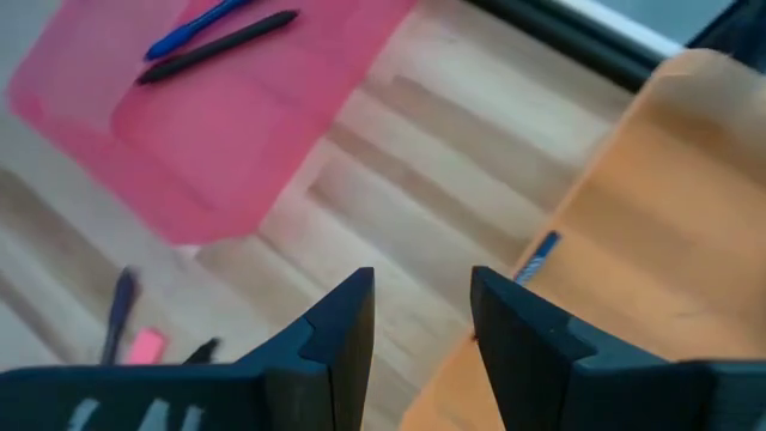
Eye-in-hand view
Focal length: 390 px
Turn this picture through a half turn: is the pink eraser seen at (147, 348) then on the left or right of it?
right
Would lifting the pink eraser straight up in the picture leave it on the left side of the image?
yes
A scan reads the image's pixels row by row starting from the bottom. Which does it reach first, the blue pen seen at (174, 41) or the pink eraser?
the pink eraser
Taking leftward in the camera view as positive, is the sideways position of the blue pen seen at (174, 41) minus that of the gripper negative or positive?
positive
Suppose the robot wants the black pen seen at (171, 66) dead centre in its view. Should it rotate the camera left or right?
left
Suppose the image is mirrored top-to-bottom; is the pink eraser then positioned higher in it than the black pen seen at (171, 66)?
yes
